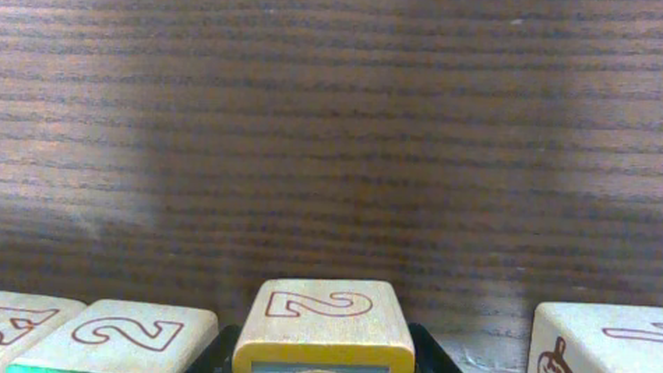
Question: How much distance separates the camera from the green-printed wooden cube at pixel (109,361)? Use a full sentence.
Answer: From where the picture was taken, the green-printed wooden cube at pixel (109,361) is about 3.1 in away.

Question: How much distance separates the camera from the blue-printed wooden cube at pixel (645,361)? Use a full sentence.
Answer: From where the picture was taken, the blue-printed wooden cube at pixel (645,361) is about 3.0 in away.

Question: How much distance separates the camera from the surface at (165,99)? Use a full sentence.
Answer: From where the picture was taken, the surface at (165,99) is about 3.8 in away.

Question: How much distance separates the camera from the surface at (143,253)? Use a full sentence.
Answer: From where the picture was taken, the surface at (143,253) is about 4.0 in away.

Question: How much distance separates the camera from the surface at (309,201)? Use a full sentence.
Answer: From where the picture was taken, the surface at (309,201) is about 3.9 in away.

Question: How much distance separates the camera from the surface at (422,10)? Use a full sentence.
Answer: From where the picture was taken, the surface at (422,10) is about 3.7 in away.

